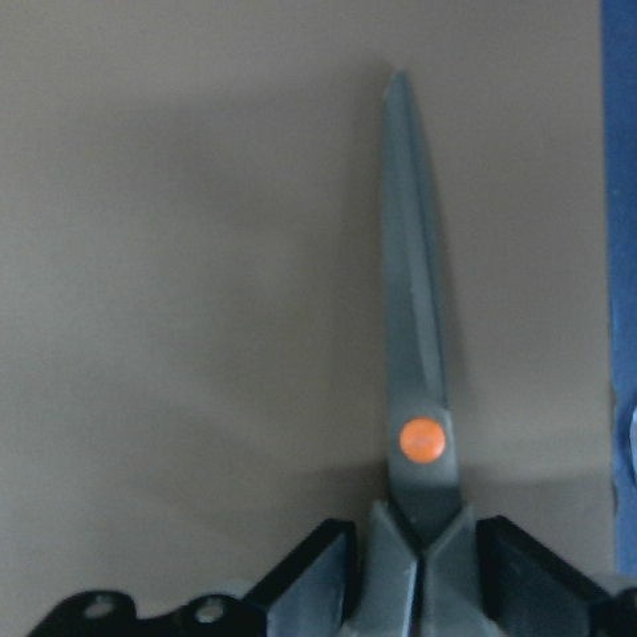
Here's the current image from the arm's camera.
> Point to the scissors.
x=418, y=400
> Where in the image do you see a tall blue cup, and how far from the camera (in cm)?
No tall blue cup in view.
